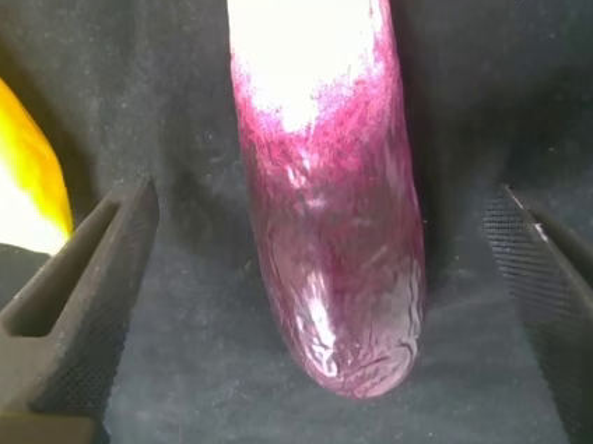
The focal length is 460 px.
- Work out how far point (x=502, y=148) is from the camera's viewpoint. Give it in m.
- ~0.128 m.
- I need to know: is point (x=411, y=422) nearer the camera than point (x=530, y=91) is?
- No.
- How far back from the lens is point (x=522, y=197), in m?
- ~0.113 m.
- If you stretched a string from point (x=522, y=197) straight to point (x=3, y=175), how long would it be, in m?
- ~0.129 m.
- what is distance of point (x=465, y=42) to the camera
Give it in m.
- ~0.112 m.
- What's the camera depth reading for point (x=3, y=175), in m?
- ~0.111 m.
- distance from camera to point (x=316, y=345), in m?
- ~0.114 m.
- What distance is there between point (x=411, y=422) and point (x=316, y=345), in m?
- ~0.104 m.
